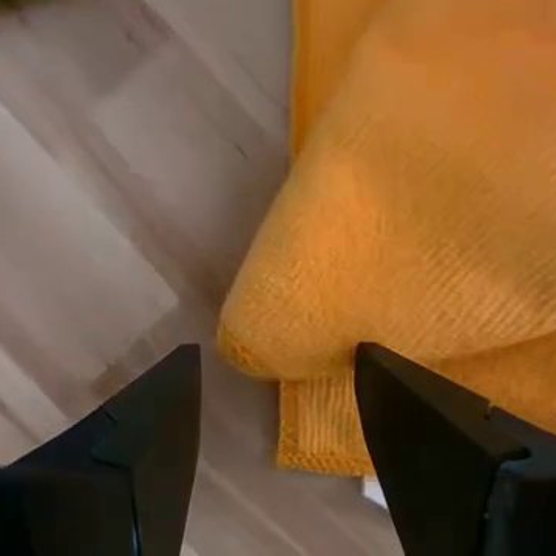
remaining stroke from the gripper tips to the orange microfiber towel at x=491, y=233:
0.6 cm
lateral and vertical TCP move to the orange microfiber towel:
4.3 cm to the right; 2.8 cm up
